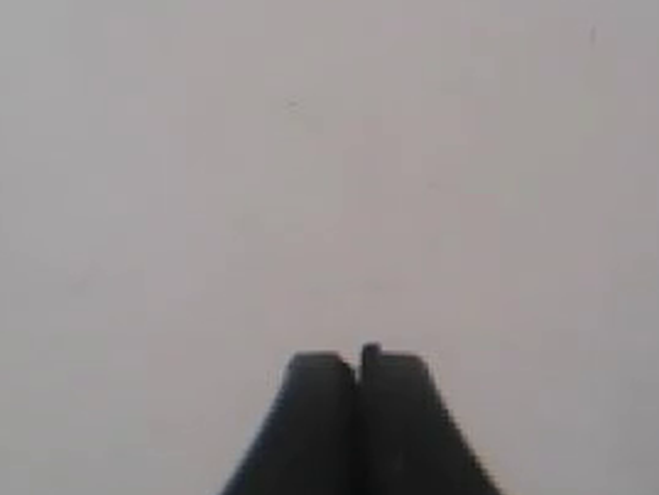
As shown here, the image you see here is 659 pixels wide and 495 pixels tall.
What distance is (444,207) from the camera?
0.945 ft

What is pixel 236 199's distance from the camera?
296 millimetres

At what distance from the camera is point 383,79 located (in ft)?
1.048

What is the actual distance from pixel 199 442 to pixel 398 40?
0.431 ft

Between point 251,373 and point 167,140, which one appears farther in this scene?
point 167,140

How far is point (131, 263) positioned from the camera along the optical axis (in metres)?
0.285

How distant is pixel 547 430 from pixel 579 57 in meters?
0.115

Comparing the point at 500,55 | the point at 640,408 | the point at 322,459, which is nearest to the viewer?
the point at 322,459

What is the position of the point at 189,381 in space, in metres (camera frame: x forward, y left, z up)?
(0.263, 0.030, -0.028)

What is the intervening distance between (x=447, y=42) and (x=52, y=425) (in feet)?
0.480

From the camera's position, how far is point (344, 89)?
319 mm

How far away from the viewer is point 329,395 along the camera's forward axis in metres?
0.106

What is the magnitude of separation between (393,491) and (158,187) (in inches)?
8.54

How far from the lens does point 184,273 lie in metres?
0.282

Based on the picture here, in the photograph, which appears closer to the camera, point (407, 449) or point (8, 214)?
point (407, 449)

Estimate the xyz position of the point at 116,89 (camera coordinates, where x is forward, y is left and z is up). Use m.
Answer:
(0.326, 0.058, 0.043)

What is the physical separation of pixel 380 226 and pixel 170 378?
61 millimetres

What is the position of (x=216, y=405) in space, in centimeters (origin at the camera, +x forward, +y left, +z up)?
(25.8, 2.4, -3.3)

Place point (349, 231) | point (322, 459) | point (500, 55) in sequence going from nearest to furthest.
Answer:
point (322, 459), point (349, 231), point (500, 55)

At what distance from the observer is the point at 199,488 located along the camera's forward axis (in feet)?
0.807

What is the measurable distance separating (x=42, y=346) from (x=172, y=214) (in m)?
0.045

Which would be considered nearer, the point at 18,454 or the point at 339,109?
the point at 18,454

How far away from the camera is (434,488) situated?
9.1 centimetres
